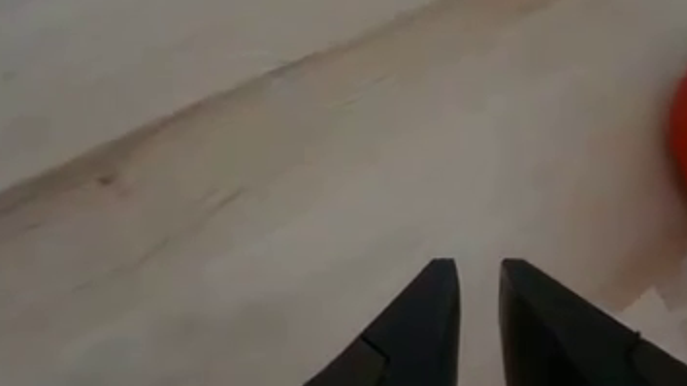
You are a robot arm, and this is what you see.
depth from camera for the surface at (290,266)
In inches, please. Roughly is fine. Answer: 8 in
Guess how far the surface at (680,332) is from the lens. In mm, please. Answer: 238 mm
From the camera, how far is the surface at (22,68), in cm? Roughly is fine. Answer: 20 cm
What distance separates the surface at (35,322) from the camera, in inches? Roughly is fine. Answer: 7 in
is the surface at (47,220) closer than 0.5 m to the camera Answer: Yes
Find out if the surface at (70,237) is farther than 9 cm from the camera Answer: Yes
